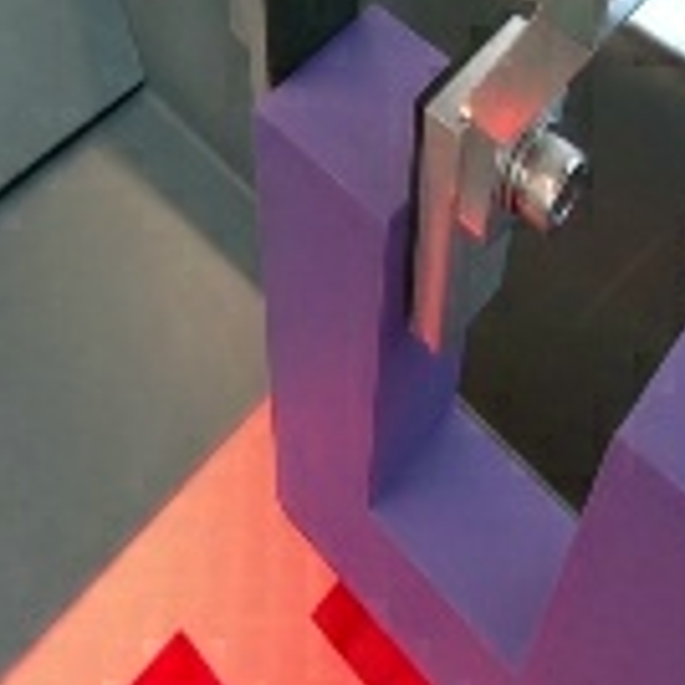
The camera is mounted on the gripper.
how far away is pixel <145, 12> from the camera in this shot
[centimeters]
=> Roughly 46.5 centimeters.
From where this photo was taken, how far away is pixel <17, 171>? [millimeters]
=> I'd say 452 millimeters.
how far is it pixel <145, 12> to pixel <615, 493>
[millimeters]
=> Straight line: 413 millimeters.
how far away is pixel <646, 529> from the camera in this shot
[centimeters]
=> I'd say 11.4 centimeters.
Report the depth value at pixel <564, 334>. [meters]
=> Around 0.335 meters.
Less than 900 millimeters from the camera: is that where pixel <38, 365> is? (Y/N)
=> Y.
